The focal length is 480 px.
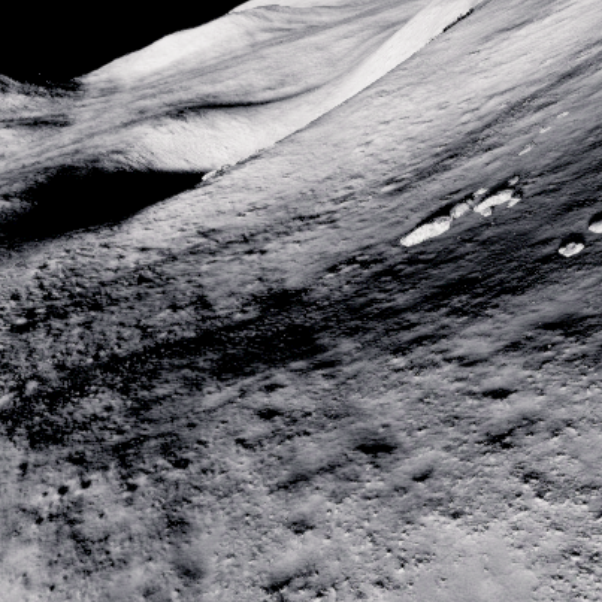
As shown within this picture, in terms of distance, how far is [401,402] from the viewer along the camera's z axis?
30.8ft

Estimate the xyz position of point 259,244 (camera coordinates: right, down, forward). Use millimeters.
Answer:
(-2578, -3577, 32010)

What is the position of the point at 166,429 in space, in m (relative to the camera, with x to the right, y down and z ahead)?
(-3.99, 3.91, 14.57)

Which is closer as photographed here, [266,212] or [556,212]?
[556,212]

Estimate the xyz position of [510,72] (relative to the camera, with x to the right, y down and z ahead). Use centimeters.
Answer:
(1427, -1537, 3261)

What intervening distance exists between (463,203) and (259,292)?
10246mm

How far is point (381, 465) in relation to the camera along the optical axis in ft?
26.8

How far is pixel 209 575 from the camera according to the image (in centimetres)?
833

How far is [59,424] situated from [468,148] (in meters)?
23.5

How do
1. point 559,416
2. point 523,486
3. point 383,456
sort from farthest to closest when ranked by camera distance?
1. point 383,456
2. point 559,416
3. point 523,486

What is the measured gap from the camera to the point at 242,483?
10110 mm

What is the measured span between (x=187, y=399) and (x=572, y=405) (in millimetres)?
12045

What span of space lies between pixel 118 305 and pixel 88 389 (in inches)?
440

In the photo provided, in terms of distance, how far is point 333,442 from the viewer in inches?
375

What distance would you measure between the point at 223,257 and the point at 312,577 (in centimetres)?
2706

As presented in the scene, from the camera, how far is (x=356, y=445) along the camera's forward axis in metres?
9.04

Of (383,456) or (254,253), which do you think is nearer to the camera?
(383,456)

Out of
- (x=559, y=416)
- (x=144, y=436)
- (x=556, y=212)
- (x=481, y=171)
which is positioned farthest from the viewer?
(x=481, y=171)

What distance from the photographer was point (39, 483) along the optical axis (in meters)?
15.6

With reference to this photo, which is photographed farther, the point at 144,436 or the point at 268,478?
the point at 144,436

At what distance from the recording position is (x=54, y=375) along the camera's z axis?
24532mm

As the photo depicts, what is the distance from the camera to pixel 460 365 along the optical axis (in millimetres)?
9273

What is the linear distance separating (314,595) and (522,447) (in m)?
3.79
